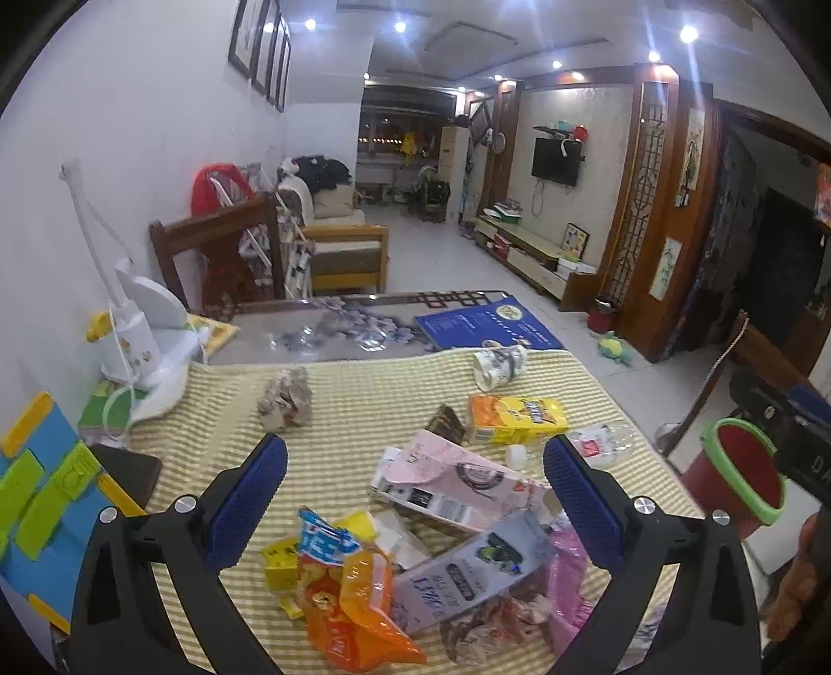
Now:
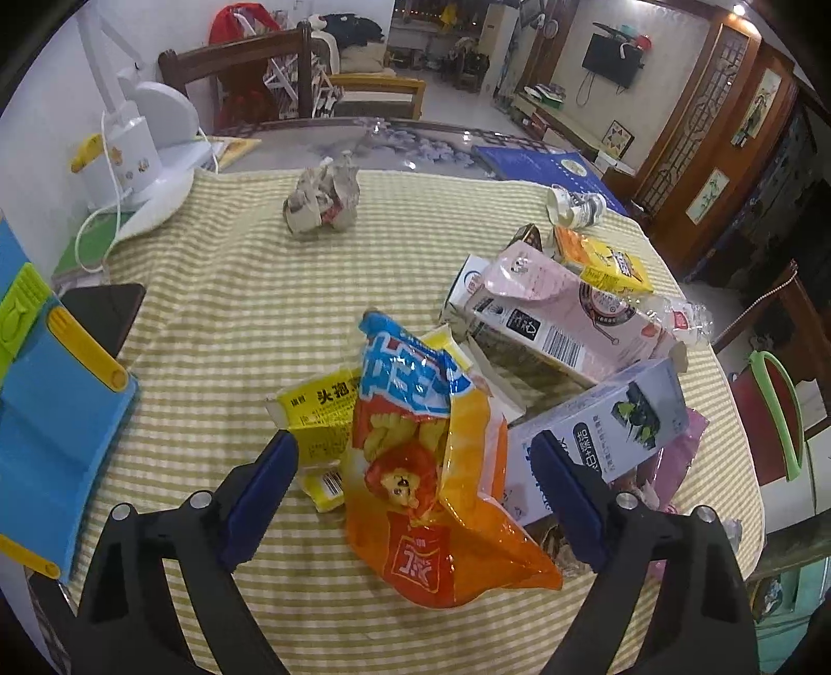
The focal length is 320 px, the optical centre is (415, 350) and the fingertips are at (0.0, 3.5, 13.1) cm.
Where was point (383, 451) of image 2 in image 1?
[310, 582]
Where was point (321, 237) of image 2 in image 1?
[287, 431]
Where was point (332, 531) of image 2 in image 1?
[300, 632]
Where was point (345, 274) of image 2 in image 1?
[305, 462]
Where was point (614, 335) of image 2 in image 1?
[491, 494]
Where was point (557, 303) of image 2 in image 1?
[441, 481]
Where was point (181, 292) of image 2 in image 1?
[189, 469]
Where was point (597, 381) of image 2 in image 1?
[480, 529]
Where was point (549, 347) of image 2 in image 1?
[440, 511]
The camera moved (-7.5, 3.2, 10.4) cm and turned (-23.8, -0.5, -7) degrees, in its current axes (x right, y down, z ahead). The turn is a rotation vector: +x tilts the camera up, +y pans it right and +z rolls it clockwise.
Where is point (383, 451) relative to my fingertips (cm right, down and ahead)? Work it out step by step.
In image 1: (310, 582)
Lens distortion: too large to triangulate
Depth ≈ 11.5 cm
Right of the camera ≈ -1.2 cm
Down from the camera ≈ 3.8 cm
Offset = (right, down, depth) − fingertips = (-1.2, 3.8, 11.5) − (0.0, 3.5, 13.1) = (-1.2, 0.3, -1.6) cm
Between the fingers? yes
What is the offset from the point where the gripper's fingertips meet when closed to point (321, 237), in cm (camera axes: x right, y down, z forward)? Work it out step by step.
In image 1: (287, 431)
Lens distortion: too large to triangulate
Depth ≈ 29.4 cm
Right of the camera ≈ -9.4 cm
Down from the camera ≈ -11.2 cm
Offset = (right, down, depth) − fingertips = (-9.4, -11.2, 29.4) − (0.0, 3.5, 13.1) = (-9.4, -14.7, 16.3) cm
Between the fingers? no
